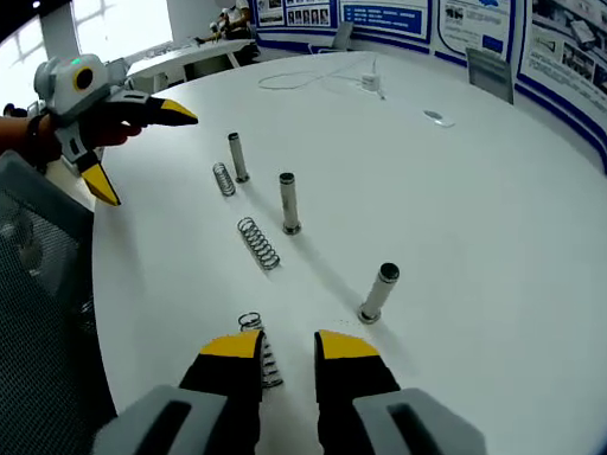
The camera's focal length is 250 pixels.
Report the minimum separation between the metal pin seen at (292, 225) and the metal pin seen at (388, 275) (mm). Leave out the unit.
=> 88
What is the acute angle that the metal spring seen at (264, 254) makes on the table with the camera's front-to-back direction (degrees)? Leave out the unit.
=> 31
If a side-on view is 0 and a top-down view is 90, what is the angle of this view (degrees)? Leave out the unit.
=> 48
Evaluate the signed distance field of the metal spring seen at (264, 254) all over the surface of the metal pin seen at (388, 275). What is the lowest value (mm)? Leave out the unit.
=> 73
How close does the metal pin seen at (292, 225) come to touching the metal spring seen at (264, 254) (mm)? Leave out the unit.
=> 18
